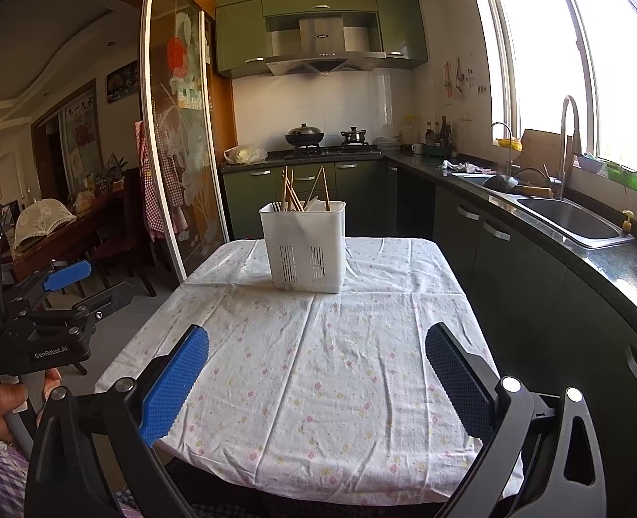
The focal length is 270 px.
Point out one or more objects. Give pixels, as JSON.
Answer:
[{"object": "glass sliding door", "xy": [181, 140]}]

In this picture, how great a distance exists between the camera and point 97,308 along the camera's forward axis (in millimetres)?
136

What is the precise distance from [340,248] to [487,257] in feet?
1.964

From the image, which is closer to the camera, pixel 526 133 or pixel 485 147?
pixel 526 133

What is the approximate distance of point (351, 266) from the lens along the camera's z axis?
581 millimetres

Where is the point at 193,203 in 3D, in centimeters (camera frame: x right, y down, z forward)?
(-77.5, -34.5, 152.7)

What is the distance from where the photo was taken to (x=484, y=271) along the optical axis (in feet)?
2.545

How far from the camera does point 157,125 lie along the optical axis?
3.475 ft

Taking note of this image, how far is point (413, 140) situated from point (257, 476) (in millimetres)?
2637

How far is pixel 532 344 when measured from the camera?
0.516 meters

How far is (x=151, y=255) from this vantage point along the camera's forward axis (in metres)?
2.236

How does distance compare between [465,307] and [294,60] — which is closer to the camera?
[465,307]

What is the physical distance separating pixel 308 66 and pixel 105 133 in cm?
242.4

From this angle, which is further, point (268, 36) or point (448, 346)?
point (268, 36)

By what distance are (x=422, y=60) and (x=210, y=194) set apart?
80.33 inches

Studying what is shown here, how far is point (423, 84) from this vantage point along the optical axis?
1.917 m

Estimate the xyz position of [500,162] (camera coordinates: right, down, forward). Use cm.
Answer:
(109.6, -57.0, 126.7)

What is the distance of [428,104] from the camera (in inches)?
75.62
